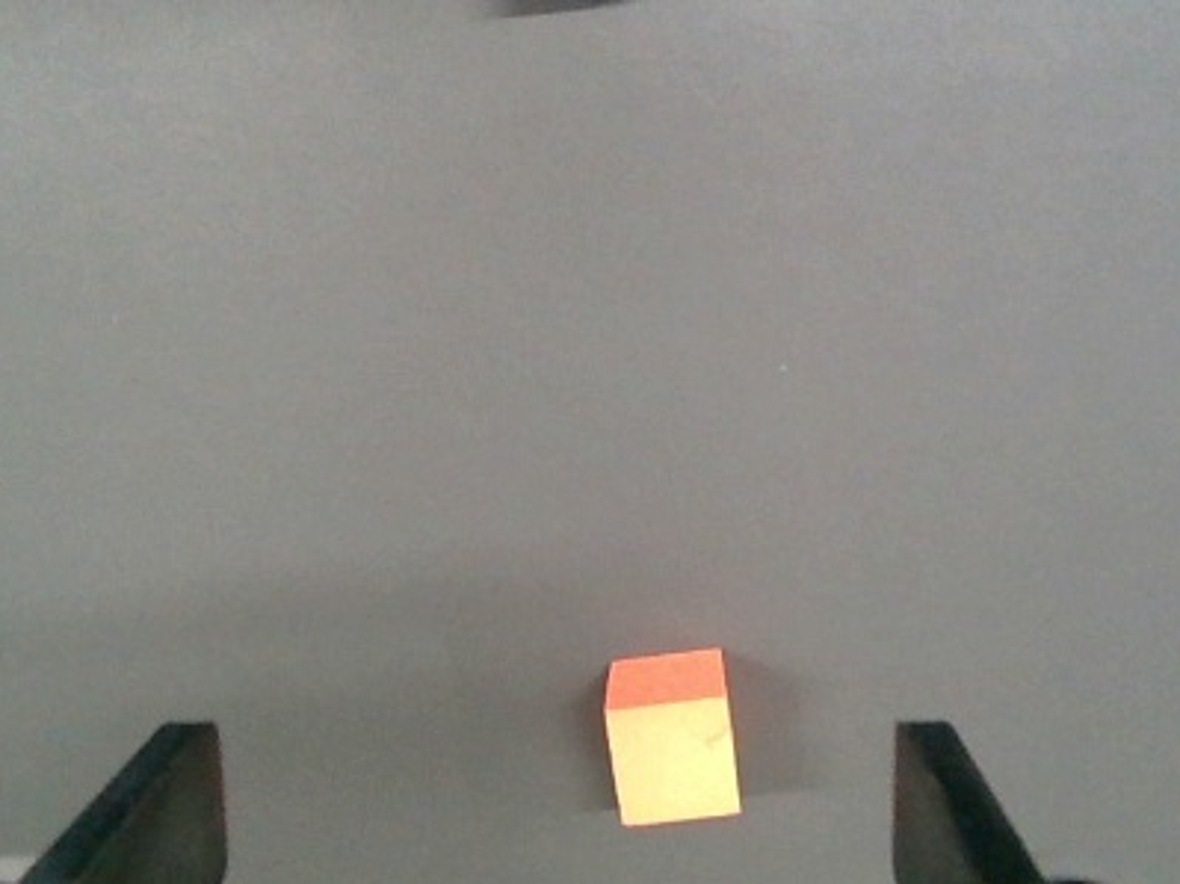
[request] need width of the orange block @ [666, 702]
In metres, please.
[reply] 0.060 metres.
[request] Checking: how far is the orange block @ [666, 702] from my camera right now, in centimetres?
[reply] 56.6 centimetres.
